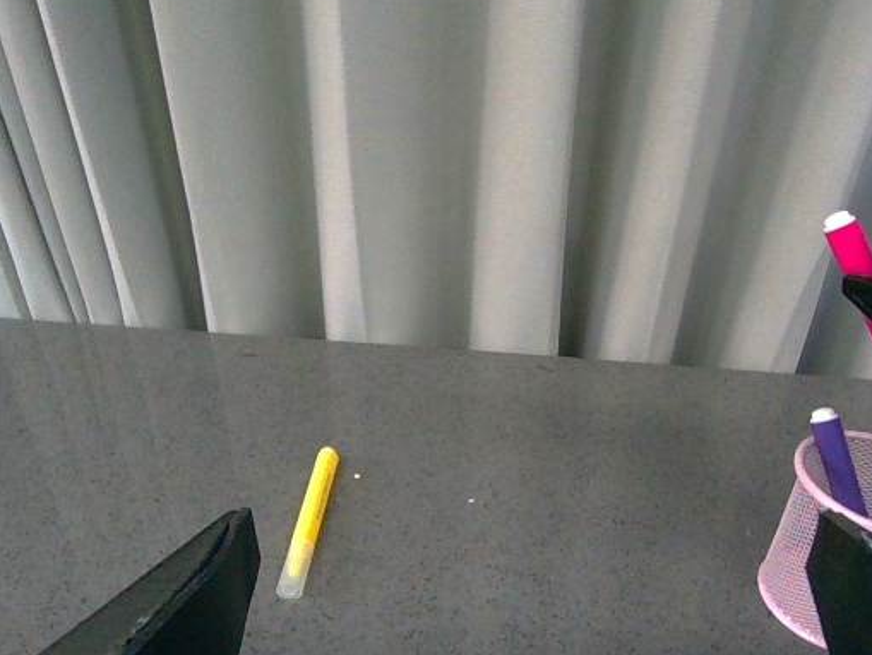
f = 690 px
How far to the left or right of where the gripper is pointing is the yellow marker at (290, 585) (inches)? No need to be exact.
4 left
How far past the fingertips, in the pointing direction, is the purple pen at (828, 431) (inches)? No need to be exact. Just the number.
9
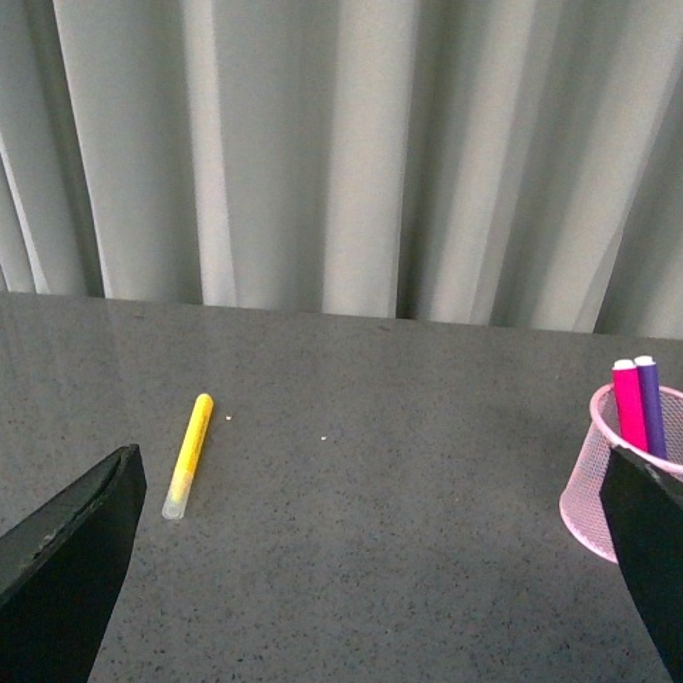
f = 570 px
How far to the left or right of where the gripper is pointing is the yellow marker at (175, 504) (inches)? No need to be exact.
4 left
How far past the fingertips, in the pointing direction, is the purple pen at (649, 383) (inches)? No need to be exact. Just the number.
9
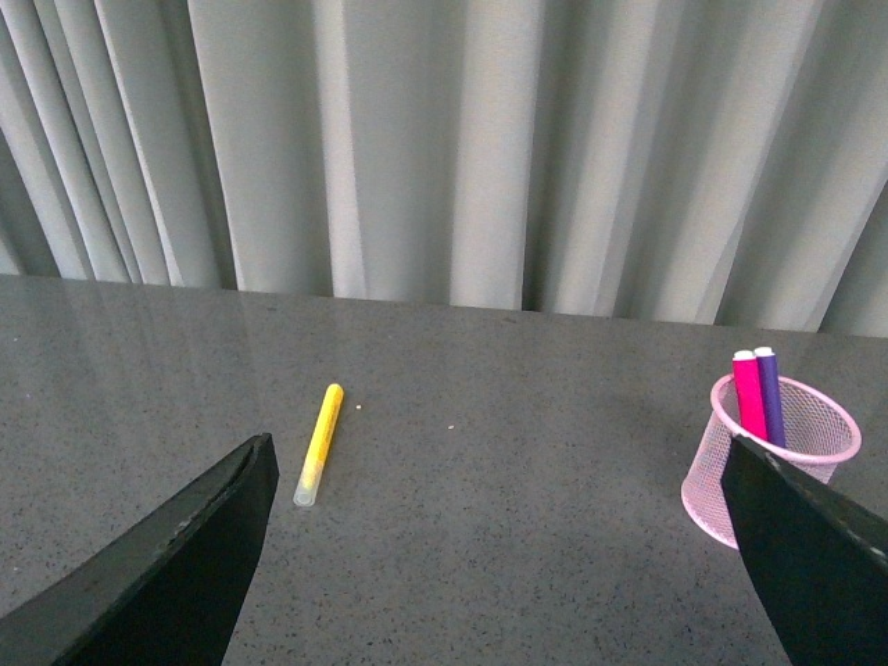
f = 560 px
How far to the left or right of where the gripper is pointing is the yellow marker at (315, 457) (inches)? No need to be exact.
4 left
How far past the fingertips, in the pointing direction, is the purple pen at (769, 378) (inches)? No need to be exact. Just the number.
9
